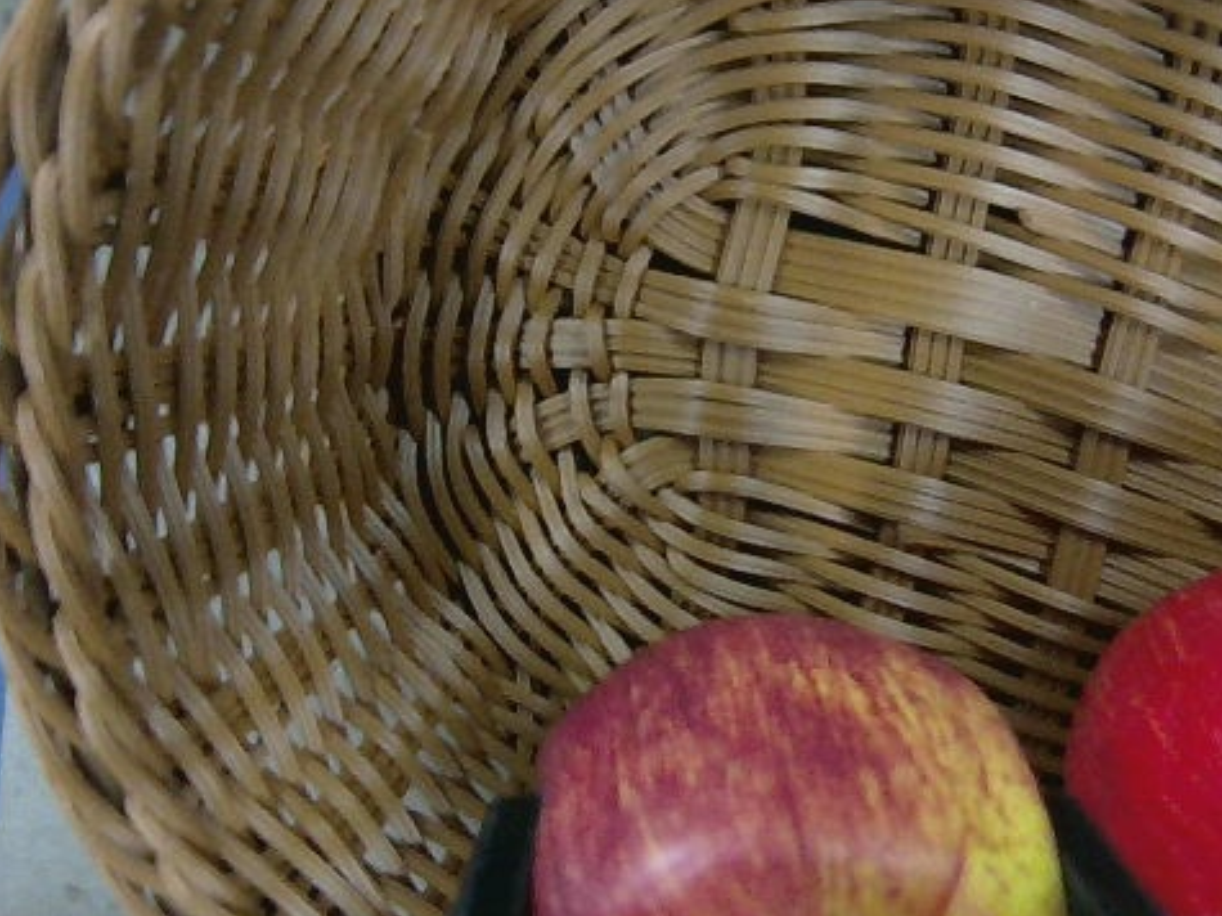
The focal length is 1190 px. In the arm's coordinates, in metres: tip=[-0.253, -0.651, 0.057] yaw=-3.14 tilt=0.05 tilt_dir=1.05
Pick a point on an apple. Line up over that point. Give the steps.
Apple: pixel (796, 847)
Spot straight below the gripper: (785, 863)
Gap right in the picture ~ 0.000 m
Gap up in the picture ~ 0.018 m
Picture right, in the arm's axes = (cos(yaw), sin(yaw)) = (cos(-3.14), sin(-3.14)) = (-1.000, -0.002)
Picture up, in the arm's axes = (-sin(yaw), cos(yaw)) = (0.002, -1.000)
Move = gap right * picture right + gap up * picture up = 0.000 * (-1.000, -0.002) + 0.018 * (0.002, -1.000) = (0.000, -0.018) m
Target = tip + move = (-0.253, -0.651) + (0.000, -0.018) = (-0.253, -0.669) m
Distance to move = sqrt(0.000**2 + (-0.018)**2) = 0.018 m
Lined up before moving (within 0.02 m)? 0.018 < 0.02, so yes
